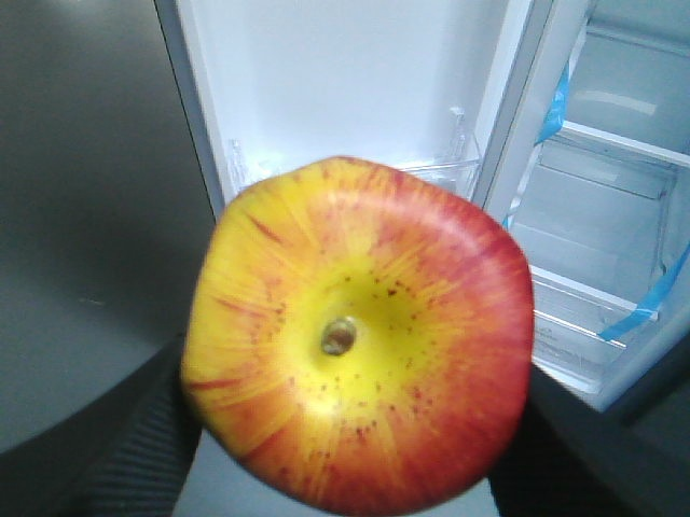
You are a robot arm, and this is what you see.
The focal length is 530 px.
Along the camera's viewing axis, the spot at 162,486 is 2.6 in out.
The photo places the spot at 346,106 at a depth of 22.1 in.
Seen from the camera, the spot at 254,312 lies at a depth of 3.7 in.
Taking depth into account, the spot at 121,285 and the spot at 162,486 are 49.7 in apart.
